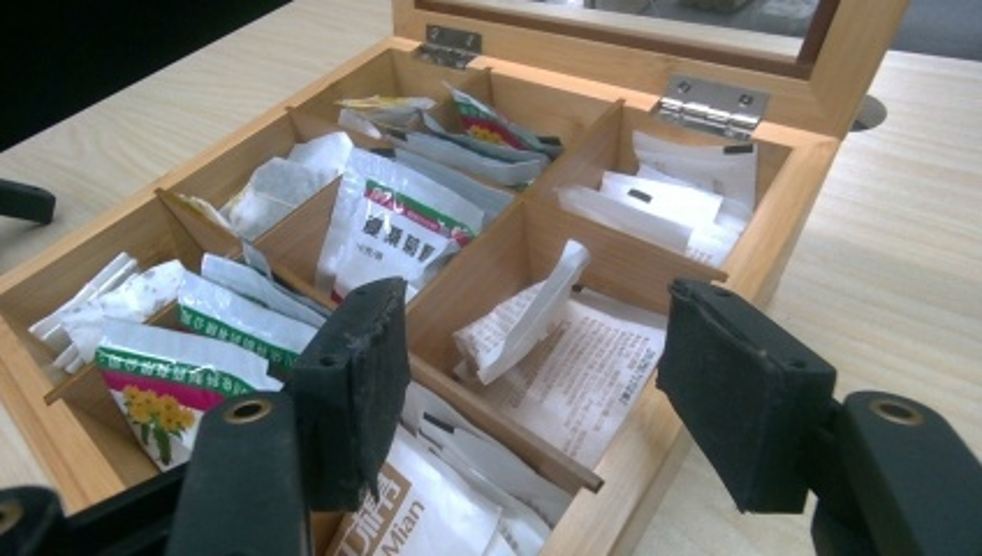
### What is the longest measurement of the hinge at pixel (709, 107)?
I'd say 3.7 centimeters.

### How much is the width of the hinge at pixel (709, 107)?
The hinge at pixel (709, 107): about 1.9 centimeters.

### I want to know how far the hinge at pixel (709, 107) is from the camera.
Close to 19.4 centimeters.

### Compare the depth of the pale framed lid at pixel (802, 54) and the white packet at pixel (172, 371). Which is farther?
That's the pale framed lid.

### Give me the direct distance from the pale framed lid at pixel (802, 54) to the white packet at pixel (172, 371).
My estimate is 22.8 centimeters.

